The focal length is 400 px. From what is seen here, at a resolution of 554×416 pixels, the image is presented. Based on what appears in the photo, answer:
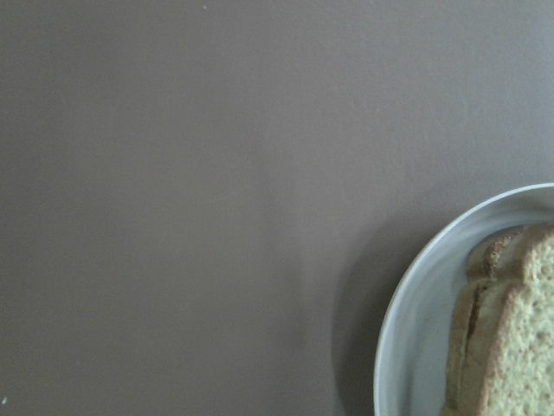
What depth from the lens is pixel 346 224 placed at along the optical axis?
0.220 metres

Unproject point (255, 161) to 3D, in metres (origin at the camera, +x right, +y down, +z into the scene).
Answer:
(-0.012, -0.026, 0.217)

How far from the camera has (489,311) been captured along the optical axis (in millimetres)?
177

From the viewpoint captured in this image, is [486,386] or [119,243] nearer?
[486,386]

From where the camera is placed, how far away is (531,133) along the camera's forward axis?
235mm

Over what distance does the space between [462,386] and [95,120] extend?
222 millimetres

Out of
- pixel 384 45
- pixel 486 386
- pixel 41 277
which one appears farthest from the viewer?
pixel 384 45

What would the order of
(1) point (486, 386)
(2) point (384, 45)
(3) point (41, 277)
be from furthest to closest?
(2) point (384, 45), (3) point (41, 277), (1) point (486, 386)

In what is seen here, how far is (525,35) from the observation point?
0.238 metres

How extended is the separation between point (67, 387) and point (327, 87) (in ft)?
0.678

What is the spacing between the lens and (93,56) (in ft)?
0.692

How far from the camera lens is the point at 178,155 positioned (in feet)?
0.699

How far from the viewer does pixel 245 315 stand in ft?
0.696

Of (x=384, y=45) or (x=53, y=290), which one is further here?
(x=384, y=45)

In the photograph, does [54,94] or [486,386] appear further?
[54,94]

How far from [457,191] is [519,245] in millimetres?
56

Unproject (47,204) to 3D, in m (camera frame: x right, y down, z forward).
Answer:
(-0.117, -0.003, 0.205)

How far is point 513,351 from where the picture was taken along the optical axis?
0.553ft

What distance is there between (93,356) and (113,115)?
0.406ft

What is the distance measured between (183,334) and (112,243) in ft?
0.196

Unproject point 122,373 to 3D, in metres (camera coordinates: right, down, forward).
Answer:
(-0.079, 0.083, 0.204)

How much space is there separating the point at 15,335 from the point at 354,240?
18.0cm

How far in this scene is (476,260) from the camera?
0.210 meters
